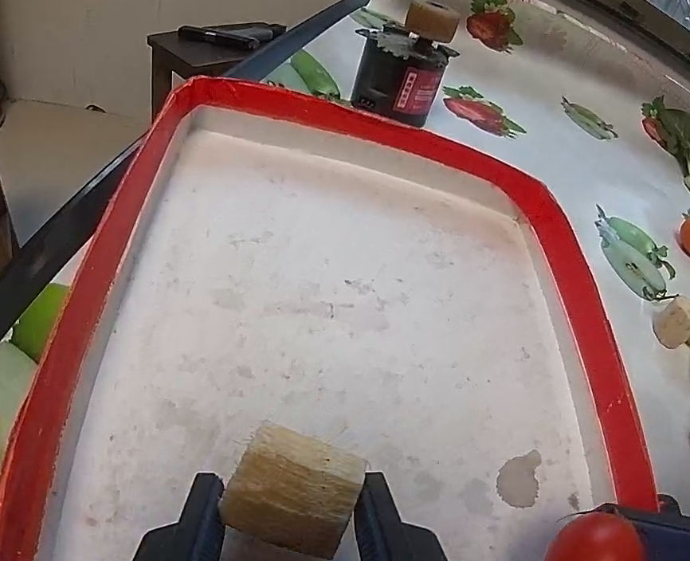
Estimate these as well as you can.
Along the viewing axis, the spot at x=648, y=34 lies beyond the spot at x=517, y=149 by 67.2 centimeters.
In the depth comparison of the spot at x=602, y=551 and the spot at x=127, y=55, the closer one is the spot at x=602, y=551.
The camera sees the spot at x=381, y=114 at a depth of 32.8 centimeters.
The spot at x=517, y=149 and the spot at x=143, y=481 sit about 35.5 centimeters from each other.
